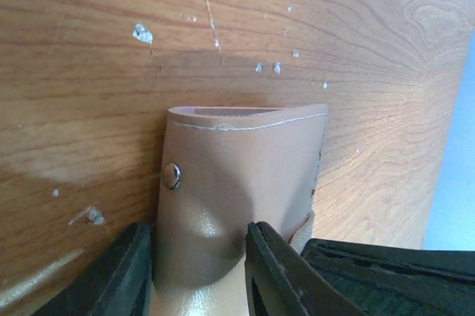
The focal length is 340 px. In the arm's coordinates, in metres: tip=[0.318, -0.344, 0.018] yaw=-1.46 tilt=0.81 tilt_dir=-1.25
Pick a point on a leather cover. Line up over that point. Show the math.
Leather cover: pixel (248, 161)
Going straight down, the gripper lands at: (196, 243)
Error right in the picture ≈ 0.011 m
Error up in the picture ≈ 0.024 m
Picture right, in the arm's axes = (cos(yaw), sin(yaw)) = (cos(-1.46), sin(-1.46)) = (0.111, -0.994)
Picture up, in the arm's axes = (-sin(yaw), cos(yaw)) = (0.994, 0.111)
Move = error right × picture right + error up × picture up = 0.011 × (0.111, -0.994) + 0.024 × (0.994, 0.111) = (0.025, -0.008) m
Goal = tip + move = (0.318, -0.344) + (0.025, -0.008) = (0.343, -0.352) m
Distance to move = √(0.025² + (-0.008)²) = 0.026 m
Lined up before moving (within 0.02 m)? 0.026 ≥ 0.02, so no
